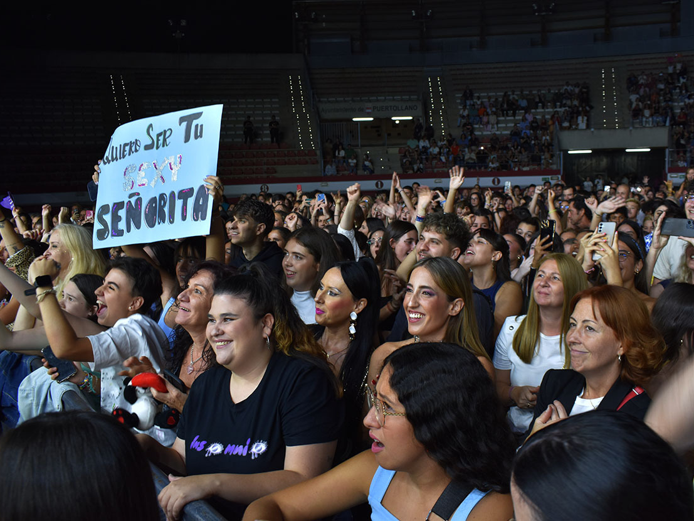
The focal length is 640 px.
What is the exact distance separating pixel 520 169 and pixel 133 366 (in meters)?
21.2

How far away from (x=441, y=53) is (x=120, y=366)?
27.1 metres

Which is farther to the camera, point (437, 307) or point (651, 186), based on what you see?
point (651, 186)

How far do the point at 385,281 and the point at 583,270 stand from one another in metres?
1.73

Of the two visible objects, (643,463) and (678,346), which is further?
(678,346)

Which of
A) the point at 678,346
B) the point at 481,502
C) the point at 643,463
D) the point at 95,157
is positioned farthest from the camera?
the point at 95,157

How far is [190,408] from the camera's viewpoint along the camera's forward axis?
2374 millimetres

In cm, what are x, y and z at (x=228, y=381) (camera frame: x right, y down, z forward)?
(-44, 45, 238)

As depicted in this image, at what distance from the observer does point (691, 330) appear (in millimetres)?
2639

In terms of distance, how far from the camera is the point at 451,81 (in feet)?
90.6

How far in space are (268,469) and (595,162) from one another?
83.7ft

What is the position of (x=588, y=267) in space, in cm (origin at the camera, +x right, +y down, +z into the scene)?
(141, 4, 372)

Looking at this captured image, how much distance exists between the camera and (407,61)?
27.7 meters

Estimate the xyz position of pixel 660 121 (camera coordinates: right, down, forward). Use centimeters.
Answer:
(1154, -511, 2345)

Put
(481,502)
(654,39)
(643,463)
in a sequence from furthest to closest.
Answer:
(654,39), (481,502), (643,463)

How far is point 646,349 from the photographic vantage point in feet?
7.55

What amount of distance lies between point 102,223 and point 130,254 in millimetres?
286

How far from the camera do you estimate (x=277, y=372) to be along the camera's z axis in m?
2.29

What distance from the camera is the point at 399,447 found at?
1758mm

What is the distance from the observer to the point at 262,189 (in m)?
16.8

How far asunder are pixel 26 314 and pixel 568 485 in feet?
11.1

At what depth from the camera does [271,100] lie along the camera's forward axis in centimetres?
2630
